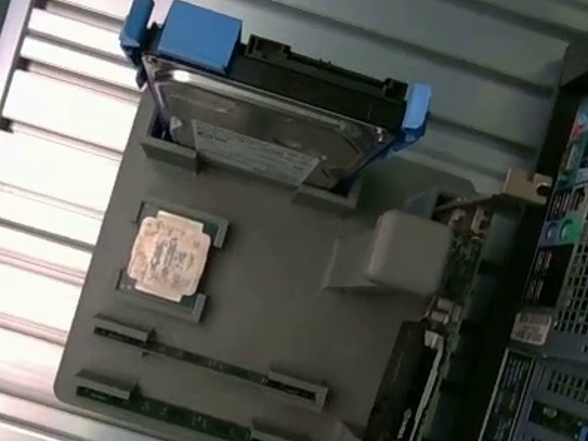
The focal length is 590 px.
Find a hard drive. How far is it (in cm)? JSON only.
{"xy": [268, 112], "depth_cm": 22.5}
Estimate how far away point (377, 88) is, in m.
0.216
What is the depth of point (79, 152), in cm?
36.7
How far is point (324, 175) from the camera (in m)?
0.298
